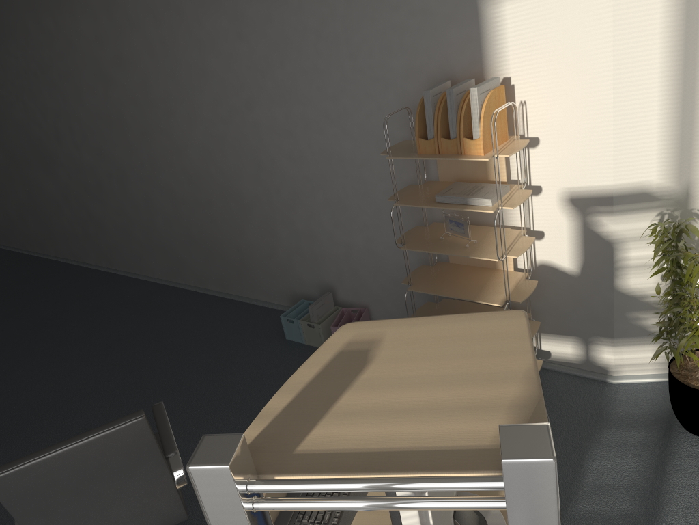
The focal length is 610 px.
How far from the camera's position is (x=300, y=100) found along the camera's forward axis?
372cm

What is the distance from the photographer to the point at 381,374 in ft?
3.92

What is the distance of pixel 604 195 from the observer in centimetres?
287

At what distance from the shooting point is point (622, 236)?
115 inches

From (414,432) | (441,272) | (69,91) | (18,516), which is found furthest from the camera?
(69,91)

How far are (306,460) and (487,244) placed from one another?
2215mm

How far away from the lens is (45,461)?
6.17ft

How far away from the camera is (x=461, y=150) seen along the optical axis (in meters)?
2.79

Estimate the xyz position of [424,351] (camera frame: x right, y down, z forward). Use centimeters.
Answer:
(15, 18, 124)

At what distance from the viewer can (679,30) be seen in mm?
2503

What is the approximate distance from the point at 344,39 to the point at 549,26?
3.74ft

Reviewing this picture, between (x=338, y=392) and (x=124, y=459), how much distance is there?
1205mm

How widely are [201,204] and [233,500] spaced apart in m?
4.06

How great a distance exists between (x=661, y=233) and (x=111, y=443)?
2366mm

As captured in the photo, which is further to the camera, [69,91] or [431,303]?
[69,91]

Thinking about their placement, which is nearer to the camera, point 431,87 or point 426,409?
point 426,409

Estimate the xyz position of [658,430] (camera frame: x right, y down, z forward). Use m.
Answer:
(1.48, 0.80, 2.90)

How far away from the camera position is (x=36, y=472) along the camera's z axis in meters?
1.89

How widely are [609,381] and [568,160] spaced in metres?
1.24

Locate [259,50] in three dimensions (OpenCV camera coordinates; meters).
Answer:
(-0.56, -1.31, 3.74)

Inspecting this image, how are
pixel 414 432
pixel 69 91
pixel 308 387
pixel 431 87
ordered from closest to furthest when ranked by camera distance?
1. pixel 414 432
2. pixel 308 387
3. pixel 431 87
4. pixel 69 91

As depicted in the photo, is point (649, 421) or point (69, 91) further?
point (69, 91)

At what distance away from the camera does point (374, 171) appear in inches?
143
